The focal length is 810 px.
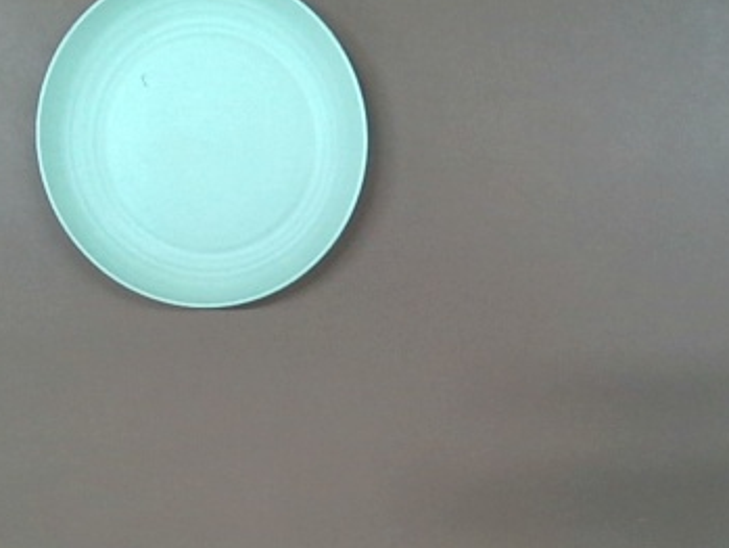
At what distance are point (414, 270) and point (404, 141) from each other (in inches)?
3.60

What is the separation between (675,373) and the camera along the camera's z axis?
0.604 meters

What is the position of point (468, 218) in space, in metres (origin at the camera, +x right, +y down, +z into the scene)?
(0.073, -0.038, 0.589)

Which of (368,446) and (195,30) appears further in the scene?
(368,446)

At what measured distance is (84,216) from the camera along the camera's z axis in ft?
1.862

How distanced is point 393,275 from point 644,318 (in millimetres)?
185

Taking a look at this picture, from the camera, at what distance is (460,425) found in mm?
604

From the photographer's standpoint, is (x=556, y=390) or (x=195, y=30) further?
(x=556, y=390)

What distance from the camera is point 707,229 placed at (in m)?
0.594

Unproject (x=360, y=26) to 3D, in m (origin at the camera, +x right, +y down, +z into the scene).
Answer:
(-0.004, -0.169, 0.575)

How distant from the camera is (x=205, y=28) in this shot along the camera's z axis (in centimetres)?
56.6

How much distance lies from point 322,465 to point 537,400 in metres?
0.168

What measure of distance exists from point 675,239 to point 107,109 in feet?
1.352

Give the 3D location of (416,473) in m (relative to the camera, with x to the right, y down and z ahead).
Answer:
(0.039, 0.152, 0.606)

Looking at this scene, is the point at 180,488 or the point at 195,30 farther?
the point at 180,488

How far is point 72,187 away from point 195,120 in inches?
3.89

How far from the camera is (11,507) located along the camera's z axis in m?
0.601

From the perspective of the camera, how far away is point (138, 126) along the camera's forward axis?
22.46 inches

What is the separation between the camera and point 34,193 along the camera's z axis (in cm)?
57.9

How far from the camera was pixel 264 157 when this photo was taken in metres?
0.576

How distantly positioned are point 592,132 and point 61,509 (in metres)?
0.484
